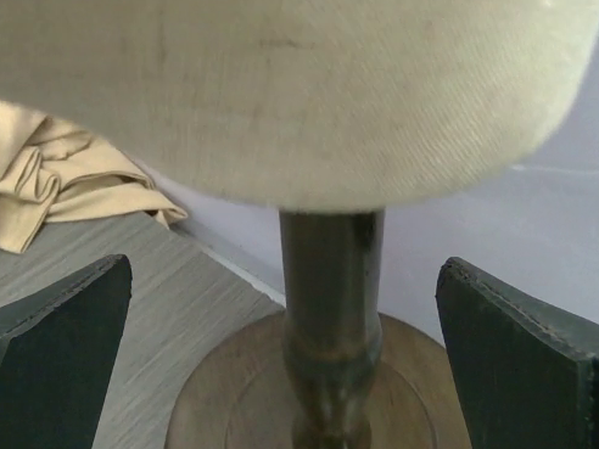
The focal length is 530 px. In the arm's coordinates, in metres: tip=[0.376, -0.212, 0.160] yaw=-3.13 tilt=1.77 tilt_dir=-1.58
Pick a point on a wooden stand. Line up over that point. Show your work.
Wooden stand: at (319, 408)
Going straight down, the gripper lands at: (281, 291)
Error right in the picture ≈ 0.008 m
Error up in the picture ≈ -0.003 m
Picture right, in the arm's axes = (cos(yaw), sin(yaw)) = (cos(-3.13), sin(-3.13)) = (-1.000, -0.012)
Picture up, in the arm's axes = (-sin(yaw), cos(yaw)) = (0.012, -1.000)
Move = error right × picture right + error up × picture up = 0.008 × (-1.000, -0.012) + (-0.003) × (0.012, -1.000) = (-0.008, 0.003) m
New position = tip + move = (0.376, -0.212) + (-0.008, 0.003) = (0.368, -0.209) m
Length of the move = √((-0.008)² + 0.003²) = 0.009 m
Lined up before moving (within 0.02 m)? 0.009 < 0.02, so yes
